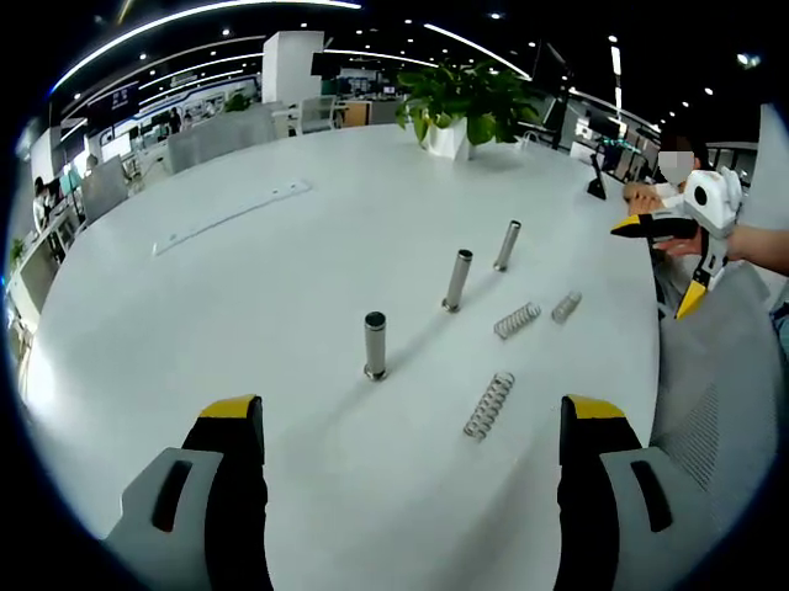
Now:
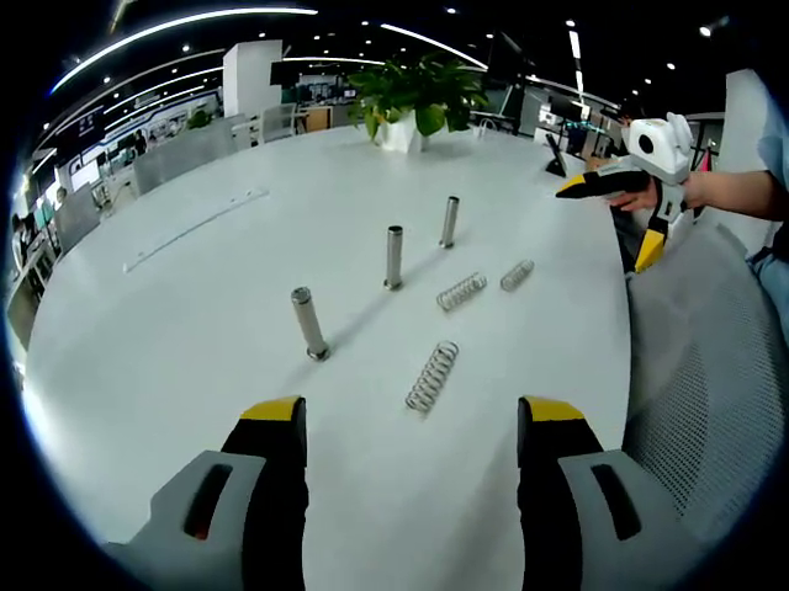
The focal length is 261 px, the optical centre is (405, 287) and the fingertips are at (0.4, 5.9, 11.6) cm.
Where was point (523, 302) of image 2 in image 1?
[571, 334]
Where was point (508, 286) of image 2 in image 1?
[559, 317]
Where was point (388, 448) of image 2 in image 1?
[445, 473]
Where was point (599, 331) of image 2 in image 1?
[634, 369]
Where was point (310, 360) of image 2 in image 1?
[366, 379]
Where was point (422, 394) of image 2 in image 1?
[480, 423]
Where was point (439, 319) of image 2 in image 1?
[495, 347]
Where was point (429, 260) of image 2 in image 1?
[484, 282]
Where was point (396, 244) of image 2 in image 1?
[462, 269]
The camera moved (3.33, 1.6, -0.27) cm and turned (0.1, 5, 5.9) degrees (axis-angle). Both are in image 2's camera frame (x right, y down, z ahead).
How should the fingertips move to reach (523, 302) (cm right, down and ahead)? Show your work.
Match in image 1: (571, 334)
Lens distortion: too large to triangulate
Estimated depth ≈ 22.9 cm
Right of the camera ≈ 11.2 cm
Down from the camera ≈ 1.4 cm
From the fingertips = (right, down, depth) − fingertips = (11.2, 1.4, 22.9) − (0.4, 5.9, 11.6) = (10.8, -4.5, 11.3) cm
Would the fingertips close on that exact spot? no
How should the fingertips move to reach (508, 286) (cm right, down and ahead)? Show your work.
Match in image 1: (559, 317)
Lens distortion: too large to triangulate
Estimated depth ≈ 23.7 cm
Right of the camera ≈ 9.9 cm
Down from the camera ≈ -0.1 cm
From the fingertips = (right, down, depth) − fingertips = (9.9, -0.1, 23.7) − (0.4, 5.9, 11.6) = (9.5, -6.0, 12.1) cm
Would the fingertips close on that exact spot? no
